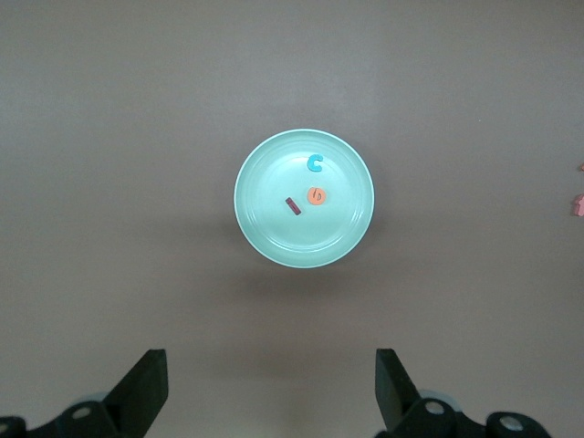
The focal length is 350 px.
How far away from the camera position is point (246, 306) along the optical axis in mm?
553

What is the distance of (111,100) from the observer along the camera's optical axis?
49.8cm

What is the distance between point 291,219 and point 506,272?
0.342 m

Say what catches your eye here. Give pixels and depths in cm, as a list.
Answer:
- green plate (265,233): 52.2 cm

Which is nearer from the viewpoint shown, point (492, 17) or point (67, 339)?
point (492, 17)

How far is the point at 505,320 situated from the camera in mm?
556

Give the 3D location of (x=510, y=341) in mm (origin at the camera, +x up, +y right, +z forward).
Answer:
(-191, 346, 563)

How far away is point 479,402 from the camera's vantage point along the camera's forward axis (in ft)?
1.910

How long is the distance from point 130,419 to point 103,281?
49.5 centimetres

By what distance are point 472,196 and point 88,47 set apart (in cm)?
58.5

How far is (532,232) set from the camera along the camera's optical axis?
1.739ft

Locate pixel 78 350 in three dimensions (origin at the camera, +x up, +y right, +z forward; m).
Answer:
(-0.207, -0.350, 0.568)

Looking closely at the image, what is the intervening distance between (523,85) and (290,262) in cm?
41.3

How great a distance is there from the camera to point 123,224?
531 mm

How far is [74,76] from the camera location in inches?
19.36

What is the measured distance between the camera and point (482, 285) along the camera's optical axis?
1.791 feet

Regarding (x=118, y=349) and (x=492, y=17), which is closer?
(x=492, y=17)

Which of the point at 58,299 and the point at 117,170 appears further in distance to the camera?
the point at 58,299
